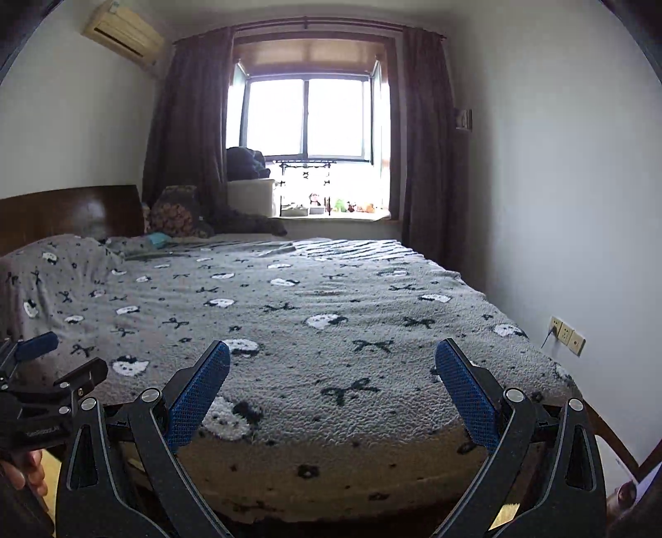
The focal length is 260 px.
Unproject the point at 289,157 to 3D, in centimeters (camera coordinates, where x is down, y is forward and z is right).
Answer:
(-118.7, 244.5, -41.8)

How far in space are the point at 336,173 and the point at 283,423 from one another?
8.207ft

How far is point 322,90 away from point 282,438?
2.98 m

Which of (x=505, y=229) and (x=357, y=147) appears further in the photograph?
(x=357, y=147)

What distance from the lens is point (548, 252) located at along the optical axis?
37.99 inches

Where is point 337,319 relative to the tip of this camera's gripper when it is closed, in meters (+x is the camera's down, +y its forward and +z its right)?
(0.075, 0.469, 0.016)

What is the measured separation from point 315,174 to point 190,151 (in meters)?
1.25

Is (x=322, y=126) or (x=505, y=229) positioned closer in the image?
(x=505, y=229)

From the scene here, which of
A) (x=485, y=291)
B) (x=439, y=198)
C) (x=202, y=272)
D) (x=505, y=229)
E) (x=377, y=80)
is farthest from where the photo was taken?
(x=377, y=80)

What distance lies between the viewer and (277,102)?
90.08 inches

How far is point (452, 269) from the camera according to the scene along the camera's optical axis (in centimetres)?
190.2

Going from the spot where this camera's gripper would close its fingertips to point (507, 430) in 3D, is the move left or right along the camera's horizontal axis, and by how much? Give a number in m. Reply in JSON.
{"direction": "right", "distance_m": 0.050}

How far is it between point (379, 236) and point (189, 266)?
141.9 cm

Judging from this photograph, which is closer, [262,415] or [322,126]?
[262,415]

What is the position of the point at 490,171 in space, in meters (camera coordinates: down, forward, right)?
(-0.691, 1.406, 1.109)

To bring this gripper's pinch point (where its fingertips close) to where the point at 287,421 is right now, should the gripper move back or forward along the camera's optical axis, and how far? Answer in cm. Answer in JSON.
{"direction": "forward", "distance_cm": 16.8}

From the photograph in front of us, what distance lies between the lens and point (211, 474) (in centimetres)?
24.4

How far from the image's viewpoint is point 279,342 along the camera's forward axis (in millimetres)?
498

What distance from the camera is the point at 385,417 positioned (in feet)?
0.99

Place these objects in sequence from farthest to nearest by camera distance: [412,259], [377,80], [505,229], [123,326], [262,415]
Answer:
[377,80], [505,229], [412,259], [123,326], [262,415]

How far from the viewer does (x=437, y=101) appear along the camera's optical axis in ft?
5.04

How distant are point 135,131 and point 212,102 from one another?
69.4 cm

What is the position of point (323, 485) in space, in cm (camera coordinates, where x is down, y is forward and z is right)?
(28.3, 25.0, -0.8)

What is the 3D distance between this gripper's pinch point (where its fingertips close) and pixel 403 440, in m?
0.25

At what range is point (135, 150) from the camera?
56.33 inches

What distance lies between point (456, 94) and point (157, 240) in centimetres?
260.8

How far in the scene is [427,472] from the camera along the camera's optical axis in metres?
0.24
